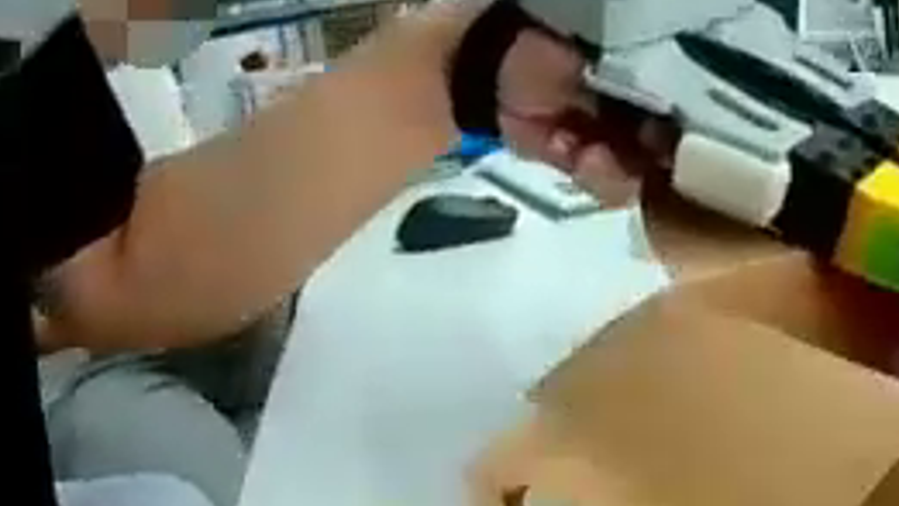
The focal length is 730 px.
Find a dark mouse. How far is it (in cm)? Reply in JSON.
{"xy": [442, 218], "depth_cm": 58.3}
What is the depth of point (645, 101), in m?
0.206
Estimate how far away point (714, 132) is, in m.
0.195
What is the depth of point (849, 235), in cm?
18.1
